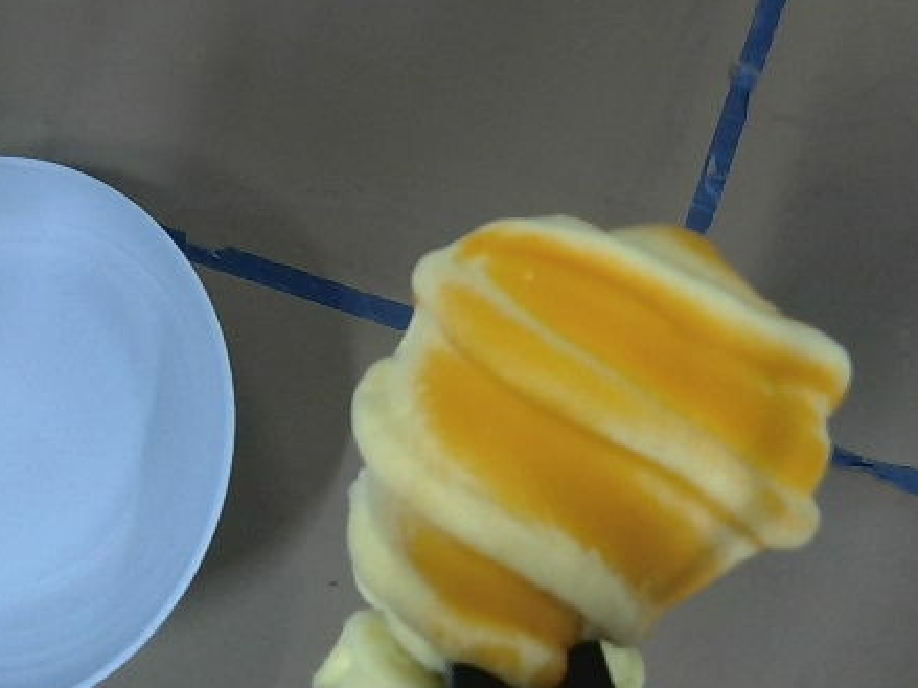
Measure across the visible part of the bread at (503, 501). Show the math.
Physical size ≈ 6.8 cm
Edge pixels: (360, 474), (760, 551)
Apparent size = √((760 − 360)² + (551 − 474)²) = 407 px
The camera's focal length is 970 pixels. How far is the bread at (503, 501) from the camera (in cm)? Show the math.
Depth = focal length × physical size ÷ apparent size = 970 × 6.8 ÷ 407 = 16.2 cm
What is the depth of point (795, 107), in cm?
37.6
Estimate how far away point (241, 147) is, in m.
0.38
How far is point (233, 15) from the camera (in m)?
0.37
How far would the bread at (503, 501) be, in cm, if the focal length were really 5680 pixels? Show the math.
Depth = focal length × physical size ÷ apparent size = 5680 × 6.8 ÷ 407 = 94.9 cm
